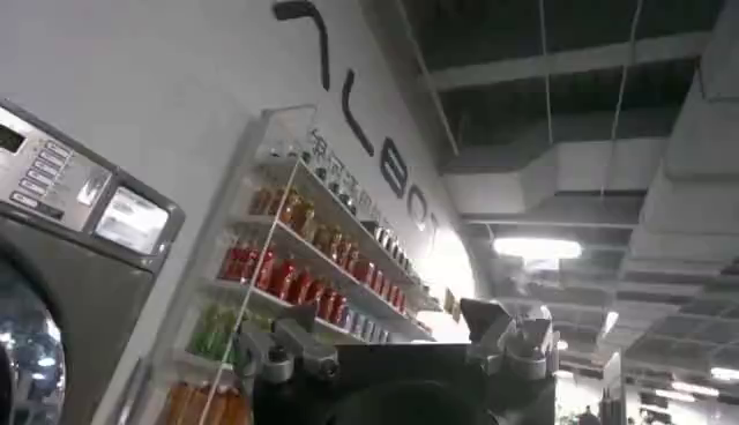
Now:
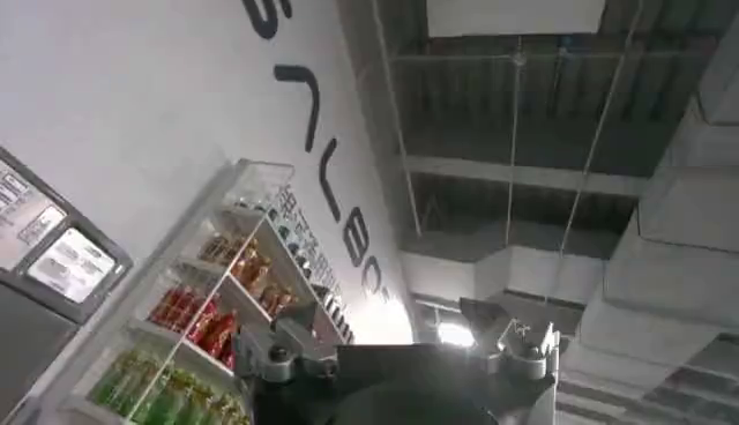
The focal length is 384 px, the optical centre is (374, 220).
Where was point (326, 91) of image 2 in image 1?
[331, 22]
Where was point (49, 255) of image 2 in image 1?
[109, 214]
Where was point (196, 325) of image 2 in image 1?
[261, 272]
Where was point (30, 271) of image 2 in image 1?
[98, 231]
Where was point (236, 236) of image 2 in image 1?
[276, 186]
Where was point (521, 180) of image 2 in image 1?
[558, 70]
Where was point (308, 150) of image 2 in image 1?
[327, 88]
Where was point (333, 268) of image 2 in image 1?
[377, 203]
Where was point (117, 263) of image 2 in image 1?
[170, 215]
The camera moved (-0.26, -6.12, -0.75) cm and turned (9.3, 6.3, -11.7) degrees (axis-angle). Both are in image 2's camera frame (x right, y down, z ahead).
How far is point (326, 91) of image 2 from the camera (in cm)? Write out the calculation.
Match in image 1: (331, 22)
Lens distortion: small
Corrected for the turn = (331, 22) rotated by (-9.3, -6.3, 11.7) degrees = (325, 85)
Shift in y = 85 - 91 = -6 px, too small to triangulate
Estimated depth: about 283.3 cm
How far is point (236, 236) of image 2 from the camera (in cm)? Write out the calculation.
Match in image 1: (276, 186)
Lens distortion: small
Corrected for the turn = (276, 186) rotated by (-9.3, -6.3, 11.7) degrees = (233, 224)
Shift in y = 224 - 236 = -12 px
Pixels from centre = 224 - 220 = 4 px
Depth = (focal length * move down - pixels from centre * move ahead) / shift = (384 * (-6.12) - 4 * (-0.75)) / (-12) = (-2350.08 - (-3)) / (-12) = -2347.08 / (-12) = 195.6 cm
